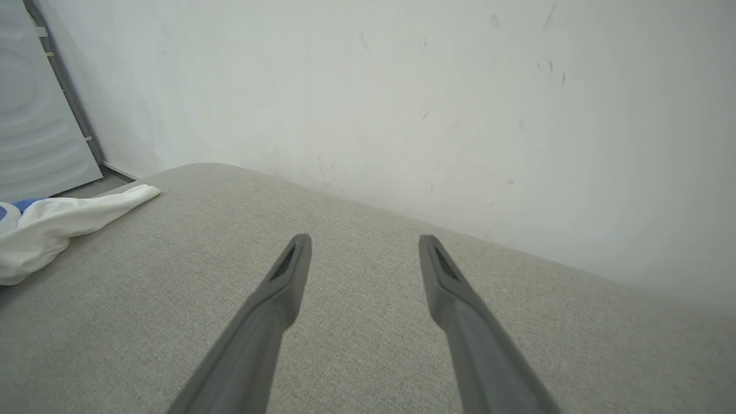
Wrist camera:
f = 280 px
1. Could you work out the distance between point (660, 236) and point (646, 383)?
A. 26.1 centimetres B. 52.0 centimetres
A. 26.1 centimetres
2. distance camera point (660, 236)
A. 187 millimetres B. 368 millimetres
B. 368 millimetres
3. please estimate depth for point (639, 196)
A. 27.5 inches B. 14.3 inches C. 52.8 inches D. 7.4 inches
B. 14.3 inches
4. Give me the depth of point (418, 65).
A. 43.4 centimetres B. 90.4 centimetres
A. 43.4 centimetres
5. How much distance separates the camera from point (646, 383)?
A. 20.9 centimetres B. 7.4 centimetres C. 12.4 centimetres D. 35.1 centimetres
A. 20.9 centimetres
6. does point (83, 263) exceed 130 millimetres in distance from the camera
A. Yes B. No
A. Yes
